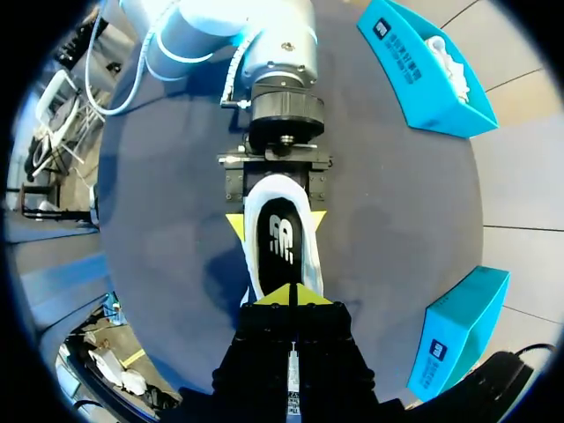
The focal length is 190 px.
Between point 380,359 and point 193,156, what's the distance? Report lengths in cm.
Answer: 55 centimeters
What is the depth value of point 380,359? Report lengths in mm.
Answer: 300 millimeters
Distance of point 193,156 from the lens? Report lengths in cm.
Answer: 24 centimeters
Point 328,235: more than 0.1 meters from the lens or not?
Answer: yes
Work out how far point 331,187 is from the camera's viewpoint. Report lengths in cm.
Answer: 27 centimeters
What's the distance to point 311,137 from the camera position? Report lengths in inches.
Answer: 6 inches
